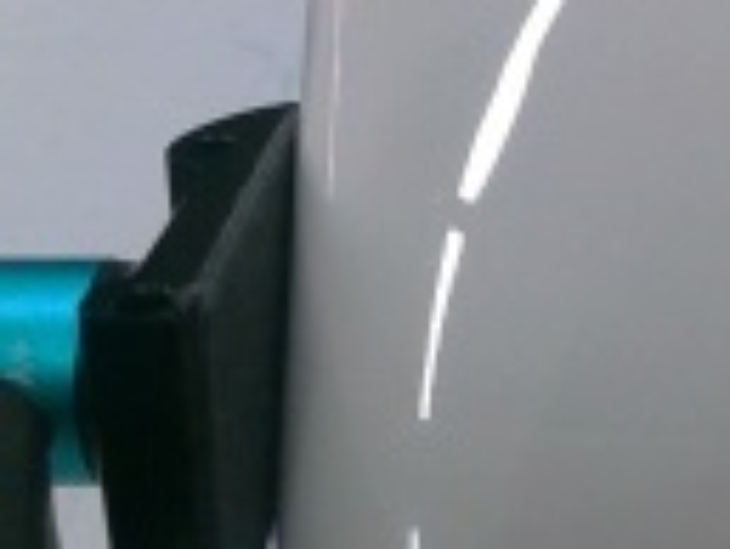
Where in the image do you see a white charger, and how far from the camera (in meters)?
(613,280), 0.092 meters

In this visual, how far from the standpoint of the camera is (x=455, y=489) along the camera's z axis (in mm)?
90

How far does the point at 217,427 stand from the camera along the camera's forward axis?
78 mm

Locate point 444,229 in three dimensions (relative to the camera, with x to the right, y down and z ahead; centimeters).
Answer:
(0.6, -0.4, 9.4)

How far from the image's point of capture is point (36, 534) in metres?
0.065

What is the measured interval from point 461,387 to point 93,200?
30.2 centimetres

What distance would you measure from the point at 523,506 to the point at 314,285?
22 mm

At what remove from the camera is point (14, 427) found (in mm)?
73

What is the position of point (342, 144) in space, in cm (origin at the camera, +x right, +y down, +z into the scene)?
(-0.1, -1.0, 9.5)

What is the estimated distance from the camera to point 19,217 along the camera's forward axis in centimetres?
38.7

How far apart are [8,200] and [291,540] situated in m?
0.324

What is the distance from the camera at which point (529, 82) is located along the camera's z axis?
9.5 cm

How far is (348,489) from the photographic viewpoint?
9.0cm

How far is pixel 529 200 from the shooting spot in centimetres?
9.4
